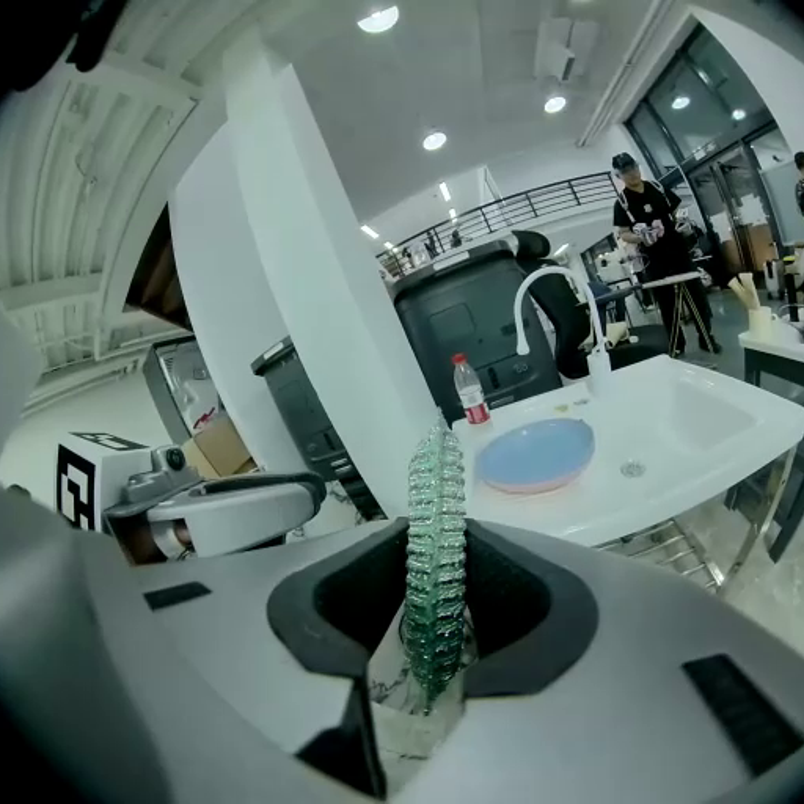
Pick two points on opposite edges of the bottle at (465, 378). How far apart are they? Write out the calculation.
Actual span ~ 19.6 cm
Edge pixels: (457, 353), (481, 423)
Span in pixels = sqrt((481 - 457)**2 + (423 - 353)**2) = 74 px
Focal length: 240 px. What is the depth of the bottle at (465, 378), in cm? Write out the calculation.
Depth = focal length * actual span / span in pixels = 240 * 19.6 / 74 = 63.6 cm
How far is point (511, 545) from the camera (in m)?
0.07
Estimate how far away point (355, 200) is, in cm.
427.5
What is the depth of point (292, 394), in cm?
98.3
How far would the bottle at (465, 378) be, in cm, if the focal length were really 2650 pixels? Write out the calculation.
Depth = focal length * actual span / span in pixels = 2650 * 19.6 / 74 = 701.9 cm
